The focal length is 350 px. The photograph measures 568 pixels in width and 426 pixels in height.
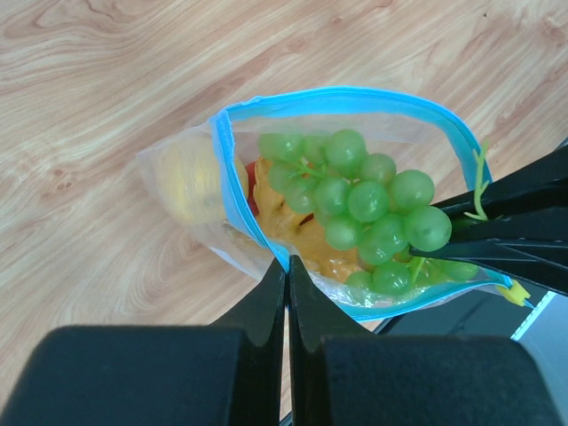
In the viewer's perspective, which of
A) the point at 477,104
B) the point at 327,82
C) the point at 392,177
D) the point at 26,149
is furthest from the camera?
the point at 477,104

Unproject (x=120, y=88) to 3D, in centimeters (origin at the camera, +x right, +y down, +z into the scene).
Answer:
(-13.2, -9.9, 26.8)

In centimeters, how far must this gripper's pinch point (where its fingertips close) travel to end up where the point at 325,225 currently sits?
3.4

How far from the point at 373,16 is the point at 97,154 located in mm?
283

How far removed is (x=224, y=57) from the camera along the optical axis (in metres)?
0.292

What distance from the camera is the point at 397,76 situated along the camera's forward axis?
34.5cm

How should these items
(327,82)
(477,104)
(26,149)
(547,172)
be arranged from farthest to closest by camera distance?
(477,104) → (327,82) → (26,149) → (547,172)

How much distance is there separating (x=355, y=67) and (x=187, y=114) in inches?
6.49

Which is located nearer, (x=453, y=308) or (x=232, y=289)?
(x=232, y=289)

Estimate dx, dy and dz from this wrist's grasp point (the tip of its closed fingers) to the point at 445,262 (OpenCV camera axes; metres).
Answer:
(0.078, 0.003, 0.021)

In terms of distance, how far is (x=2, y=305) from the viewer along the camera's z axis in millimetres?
245

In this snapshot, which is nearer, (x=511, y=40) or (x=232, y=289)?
(x=232, y=289)

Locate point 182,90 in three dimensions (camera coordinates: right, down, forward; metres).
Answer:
(-0.088, -0.103, 0.282)

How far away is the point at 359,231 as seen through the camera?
162 millimetres

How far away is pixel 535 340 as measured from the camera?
40.0 centimetres

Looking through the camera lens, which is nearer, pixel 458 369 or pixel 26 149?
pixel 458 369

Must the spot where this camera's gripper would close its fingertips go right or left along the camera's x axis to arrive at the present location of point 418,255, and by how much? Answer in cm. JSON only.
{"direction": "right", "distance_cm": 6.1}

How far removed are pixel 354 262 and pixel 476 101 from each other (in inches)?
11.84

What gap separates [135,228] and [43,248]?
0.064 meters

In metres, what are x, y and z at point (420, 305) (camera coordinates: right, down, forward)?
(0.063, 0.044, 0.168)

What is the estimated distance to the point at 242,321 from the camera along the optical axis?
79 mm

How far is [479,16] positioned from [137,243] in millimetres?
423

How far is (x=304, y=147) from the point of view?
17.0 centimetres

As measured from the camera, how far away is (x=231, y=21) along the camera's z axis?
0.294 meters

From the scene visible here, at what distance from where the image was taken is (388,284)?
16.5 centimetres

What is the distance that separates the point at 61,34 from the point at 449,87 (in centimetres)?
35.7

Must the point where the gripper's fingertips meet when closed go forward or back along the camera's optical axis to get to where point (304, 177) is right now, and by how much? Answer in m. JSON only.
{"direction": "forward", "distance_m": 0.025}
